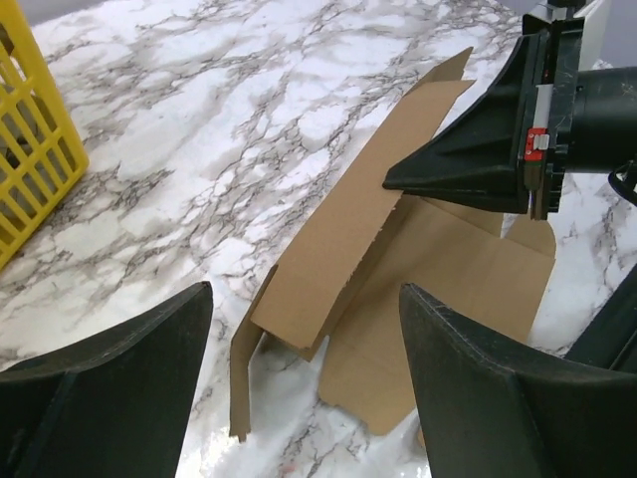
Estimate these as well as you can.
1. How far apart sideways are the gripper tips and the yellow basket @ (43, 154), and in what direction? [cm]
Probably 22.5 centimetres left.
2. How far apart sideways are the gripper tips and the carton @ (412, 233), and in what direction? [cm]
Probably 9.4 centimetres right.
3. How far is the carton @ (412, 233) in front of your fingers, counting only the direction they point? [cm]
Around 16.5 centimetres forward.
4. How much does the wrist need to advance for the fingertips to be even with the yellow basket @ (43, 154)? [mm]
It's 182 millimetres.
